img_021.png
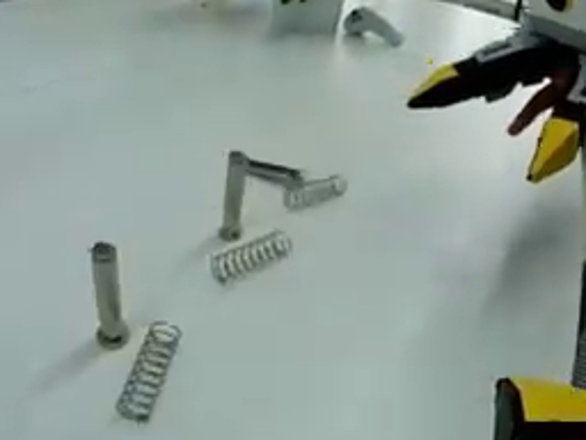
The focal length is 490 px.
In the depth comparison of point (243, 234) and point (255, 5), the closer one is point (243, 234).
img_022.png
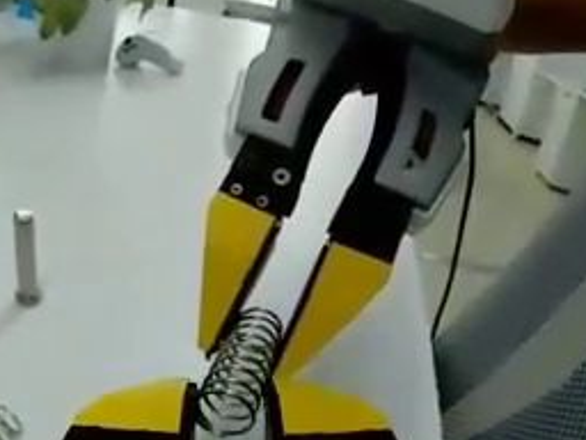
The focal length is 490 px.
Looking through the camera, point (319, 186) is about 48.1 cm away.
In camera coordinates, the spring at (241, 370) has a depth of 12.5 cm.
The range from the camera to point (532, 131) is 432.4 cm.
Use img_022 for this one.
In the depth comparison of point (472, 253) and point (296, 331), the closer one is point (296, 331).
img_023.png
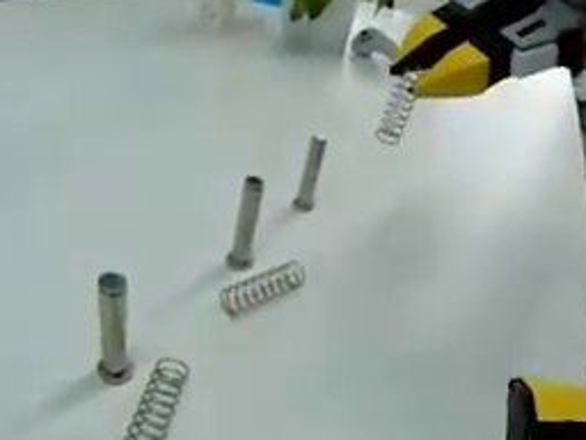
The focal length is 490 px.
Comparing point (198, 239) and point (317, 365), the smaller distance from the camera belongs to point (317, 365).
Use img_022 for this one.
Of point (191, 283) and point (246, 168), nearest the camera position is point (246, 168).
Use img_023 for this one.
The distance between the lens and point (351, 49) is 90.5 cm.
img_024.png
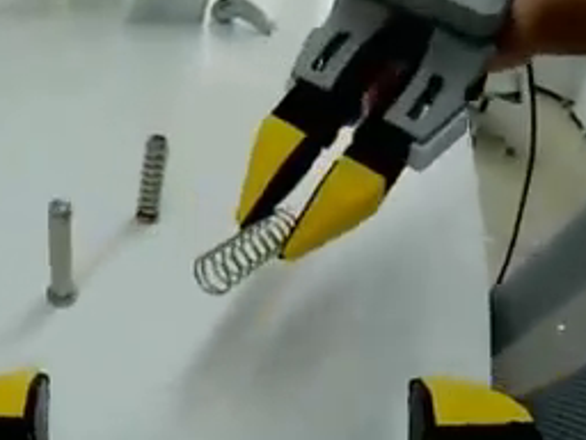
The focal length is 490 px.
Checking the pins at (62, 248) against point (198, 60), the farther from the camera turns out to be point (198, 60).
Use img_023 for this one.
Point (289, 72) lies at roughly 68.6 cm from the camera.
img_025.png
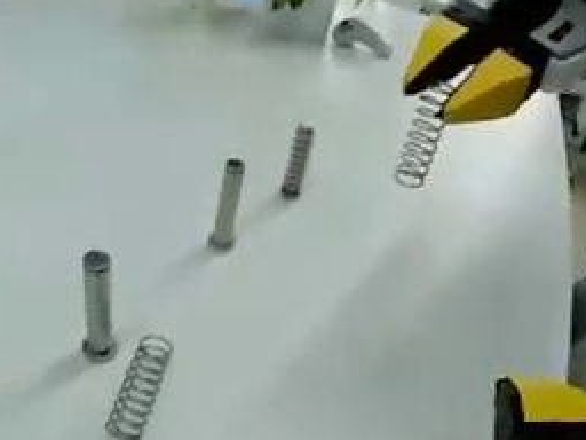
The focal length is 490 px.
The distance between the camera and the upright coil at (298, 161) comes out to 35.8 cm.
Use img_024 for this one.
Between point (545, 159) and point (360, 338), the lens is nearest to point (360, 338).
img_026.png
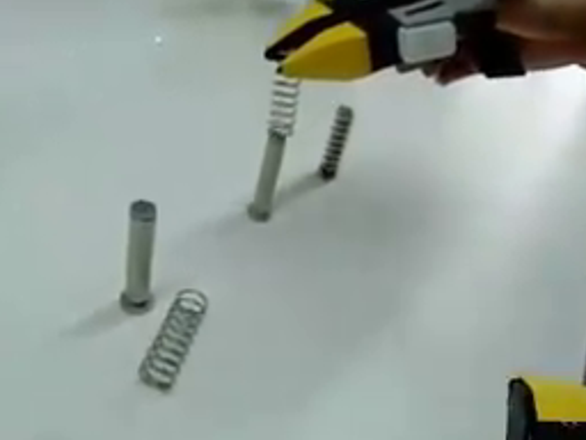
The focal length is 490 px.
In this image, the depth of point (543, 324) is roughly 28.0 cm.
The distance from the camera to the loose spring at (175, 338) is 21.0 cm.
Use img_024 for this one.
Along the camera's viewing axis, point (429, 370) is 25.3 cm out.
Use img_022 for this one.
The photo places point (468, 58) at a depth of 16.3 cm.
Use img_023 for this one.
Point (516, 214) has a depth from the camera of 42.8 cm.
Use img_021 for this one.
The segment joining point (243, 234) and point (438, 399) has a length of 16.3 cm.
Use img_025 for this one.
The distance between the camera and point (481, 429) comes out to 21.6 cm.
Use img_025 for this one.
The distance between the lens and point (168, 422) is 19.1 cm.
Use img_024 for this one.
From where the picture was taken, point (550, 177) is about 295.9 cm away.
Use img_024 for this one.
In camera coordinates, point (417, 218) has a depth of 38.7 cm.
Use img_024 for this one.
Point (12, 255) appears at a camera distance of 24.1 cm.
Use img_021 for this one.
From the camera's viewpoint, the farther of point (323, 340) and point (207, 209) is point (207, 209).
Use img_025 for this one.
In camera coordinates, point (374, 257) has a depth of 32.6 cm.
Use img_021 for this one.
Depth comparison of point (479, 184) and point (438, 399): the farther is point (479, 184).
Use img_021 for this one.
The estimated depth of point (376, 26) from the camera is 88.6 cm.
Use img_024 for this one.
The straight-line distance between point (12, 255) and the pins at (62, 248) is 5.9 cm.
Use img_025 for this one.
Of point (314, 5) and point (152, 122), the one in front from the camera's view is point (152, 122).
